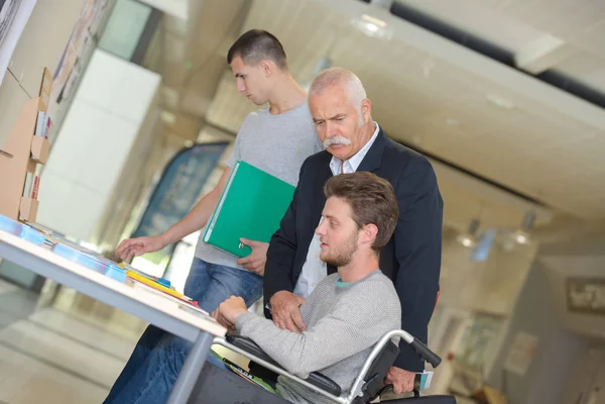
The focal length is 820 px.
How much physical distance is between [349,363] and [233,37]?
6.93m

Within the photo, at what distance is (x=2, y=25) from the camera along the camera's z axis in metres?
2.44

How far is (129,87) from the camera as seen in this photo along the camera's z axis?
7586 millimetres

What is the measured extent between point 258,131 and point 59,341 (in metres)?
3.10

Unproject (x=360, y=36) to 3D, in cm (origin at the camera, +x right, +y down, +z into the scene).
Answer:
(55, -156, 775)

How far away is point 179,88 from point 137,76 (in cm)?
229

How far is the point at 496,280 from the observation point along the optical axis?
600 inches

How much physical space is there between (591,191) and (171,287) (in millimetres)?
8945

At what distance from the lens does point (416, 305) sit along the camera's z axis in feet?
8.15

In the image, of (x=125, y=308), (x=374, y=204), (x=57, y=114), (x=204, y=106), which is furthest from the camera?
(x=204, y=106)

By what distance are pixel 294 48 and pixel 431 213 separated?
6.47m

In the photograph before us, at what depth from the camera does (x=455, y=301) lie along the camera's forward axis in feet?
55.1

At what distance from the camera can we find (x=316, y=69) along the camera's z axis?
29.4 feet

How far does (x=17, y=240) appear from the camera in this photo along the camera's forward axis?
1525 mm

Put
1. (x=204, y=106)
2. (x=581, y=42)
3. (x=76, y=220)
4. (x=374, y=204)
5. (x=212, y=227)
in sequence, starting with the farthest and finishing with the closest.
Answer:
(x=204, y=106) > (x=76, y=220) > (x=581, y=42) > (x=212, y=227) > (x=374, y=204)

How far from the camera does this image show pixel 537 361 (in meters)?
12.3

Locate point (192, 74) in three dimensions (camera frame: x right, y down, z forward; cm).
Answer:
(-131, -152, 973)

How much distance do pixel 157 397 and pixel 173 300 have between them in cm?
34

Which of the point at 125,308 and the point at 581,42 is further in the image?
the point at 581,42

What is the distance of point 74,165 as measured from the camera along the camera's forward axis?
750 centimetres

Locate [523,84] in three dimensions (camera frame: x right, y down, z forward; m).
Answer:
(2.01, -1.07, 7.43)

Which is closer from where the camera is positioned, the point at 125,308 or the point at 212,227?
the point at 125,308

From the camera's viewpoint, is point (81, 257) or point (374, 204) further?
point (374, 204)
